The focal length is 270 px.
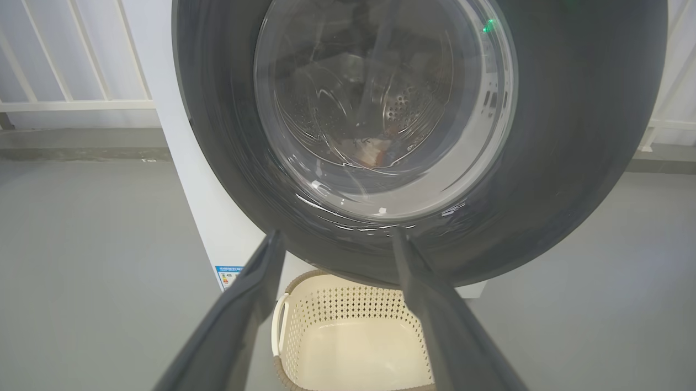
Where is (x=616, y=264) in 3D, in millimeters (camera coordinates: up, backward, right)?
(-193, -721, 750)

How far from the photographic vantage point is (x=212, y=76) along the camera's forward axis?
304mm

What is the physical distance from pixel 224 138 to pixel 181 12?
140mm

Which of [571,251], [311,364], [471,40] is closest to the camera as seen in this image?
[471,40]

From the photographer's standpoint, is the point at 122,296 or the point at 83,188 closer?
the point at 122,296

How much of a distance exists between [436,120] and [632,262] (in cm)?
81.4

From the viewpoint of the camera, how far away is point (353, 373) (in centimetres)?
47.9

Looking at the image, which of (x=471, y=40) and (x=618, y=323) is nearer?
(x=471, y=40)

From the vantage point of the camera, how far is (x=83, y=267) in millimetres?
634

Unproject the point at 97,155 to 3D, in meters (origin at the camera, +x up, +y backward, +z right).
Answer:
(0.143, -0.925, -0.900)

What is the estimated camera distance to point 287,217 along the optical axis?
1.305 ft

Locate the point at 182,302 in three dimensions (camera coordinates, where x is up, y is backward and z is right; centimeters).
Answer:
(-23.4, -57.9, -35.9)

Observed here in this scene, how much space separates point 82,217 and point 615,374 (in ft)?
4.38

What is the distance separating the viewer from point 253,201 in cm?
38.5

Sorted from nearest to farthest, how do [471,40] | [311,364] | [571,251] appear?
[471,40] < [311,364] < [571,251]

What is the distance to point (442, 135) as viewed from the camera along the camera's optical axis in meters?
0.40

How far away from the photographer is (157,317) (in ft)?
1.79

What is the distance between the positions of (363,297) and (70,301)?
64.1 cm

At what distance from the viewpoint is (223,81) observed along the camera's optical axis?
1.031 ft

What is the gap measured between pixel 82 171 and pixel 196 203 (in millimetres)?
850

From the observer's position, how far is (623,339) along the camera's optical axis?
0.54 meters

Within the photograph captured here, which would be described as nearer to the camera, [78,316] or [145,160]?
[78,316]

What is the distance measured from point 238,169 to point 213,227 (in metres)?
0.15
